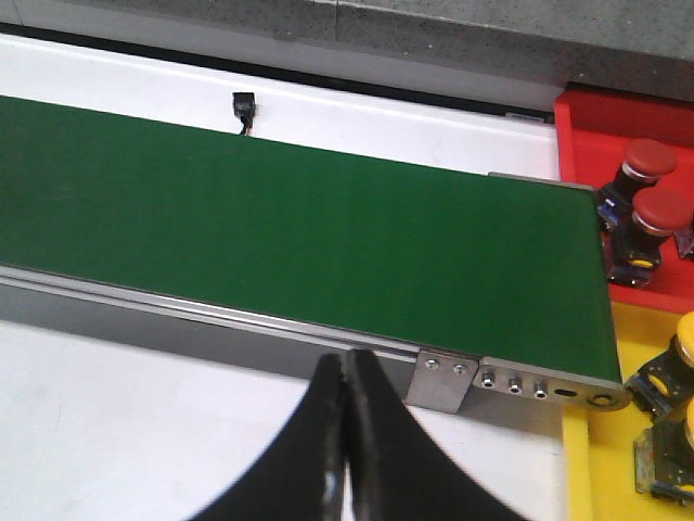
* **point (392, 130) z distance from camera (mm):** 524
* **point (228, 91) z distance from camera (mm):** 553
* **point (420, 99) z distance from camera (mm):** 557
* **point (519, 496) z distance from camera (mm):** 314
